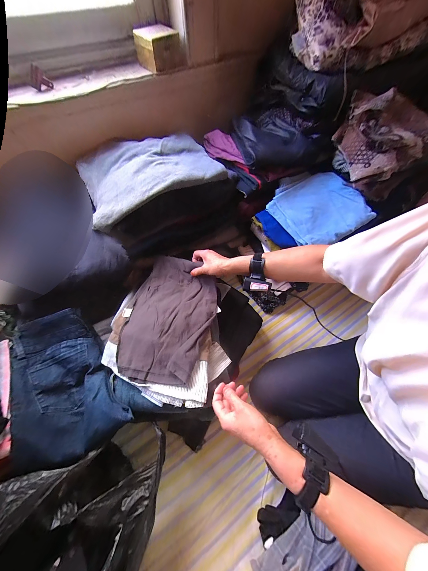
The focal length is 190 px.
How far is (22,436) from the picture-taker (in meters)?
0.406

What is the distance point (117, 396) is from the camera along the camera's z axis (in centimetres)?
45.2

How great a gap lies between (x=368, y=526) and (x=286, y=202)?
27.10 inches

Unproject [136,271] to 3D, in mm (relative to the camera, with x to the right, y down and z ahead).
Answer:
(-259, -46, 650)

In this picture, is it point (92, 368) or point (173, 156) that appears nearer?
point (92, 368)

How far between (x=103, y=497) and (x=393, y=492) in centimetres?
59.0

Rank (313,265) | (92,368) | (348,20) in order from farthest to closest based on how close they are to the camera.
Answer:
(348,20), (92,368), (313,265)

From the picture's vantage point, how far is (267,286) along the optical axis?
19.05 inches

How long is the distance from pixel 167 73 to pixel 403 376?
913 mm

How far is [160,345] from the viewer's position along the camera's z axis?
458mm

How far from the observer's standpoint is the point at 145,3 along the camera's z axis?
1.694 feet

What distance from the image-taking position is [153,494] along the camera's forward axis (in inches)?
15.80

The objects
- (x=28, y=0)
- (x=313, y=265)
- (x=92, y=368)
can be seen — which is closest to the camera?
(x=313, y=265)

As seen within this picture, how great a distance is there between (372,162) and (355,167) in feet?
0.137

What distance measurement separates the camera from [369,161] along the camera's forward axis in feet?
1.933

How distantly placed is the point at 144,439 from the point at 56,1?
1418 millimetres

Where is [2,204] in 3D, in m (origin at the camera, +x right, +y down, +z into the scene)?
(-0.542, -0.208, 0.500)

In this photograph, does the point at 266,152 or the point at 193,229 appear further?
the point at 193,229

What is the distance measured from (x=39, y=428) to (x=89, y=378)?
0.123 m

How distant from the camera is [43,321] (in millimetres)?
492

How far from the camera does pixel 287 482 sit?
292mm

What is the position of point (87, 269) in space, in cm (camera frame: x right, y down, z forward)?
(-33.4, -4.1, 51.2)

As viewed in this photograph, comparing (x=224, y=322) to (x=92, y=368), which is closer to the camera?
(x=92, y=368)
